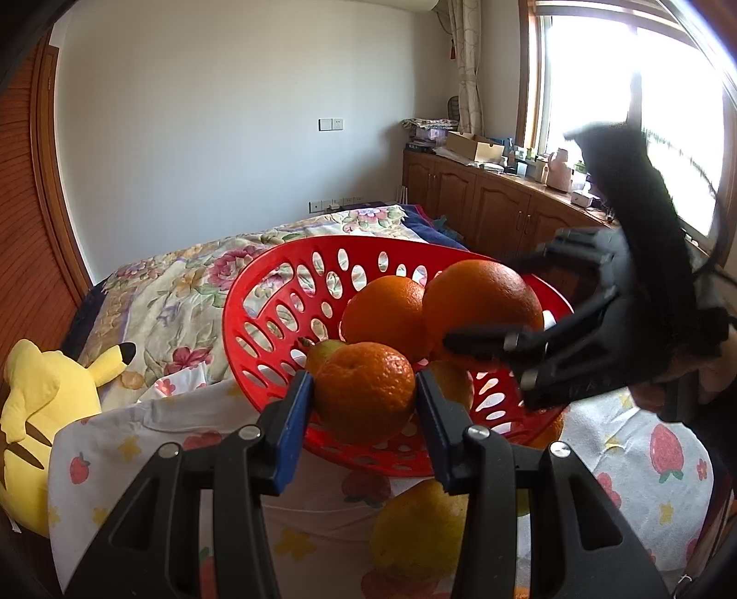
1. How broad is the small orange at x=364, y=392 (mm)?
I'd say 38 millimeters.
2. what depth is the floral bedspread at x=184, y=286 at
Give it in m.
The camera is 0.82 meters from the floral bedspread at x=184, y=286.
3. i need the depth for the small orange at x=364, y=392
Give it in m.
Around 0.10 meters.
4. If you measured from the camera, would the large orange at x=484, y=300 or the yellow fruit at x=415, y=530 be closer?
The yellow fruit is nearer.
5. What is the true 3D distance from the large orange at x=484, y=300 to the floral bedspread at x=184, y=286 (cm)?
I get 96 centimeters.
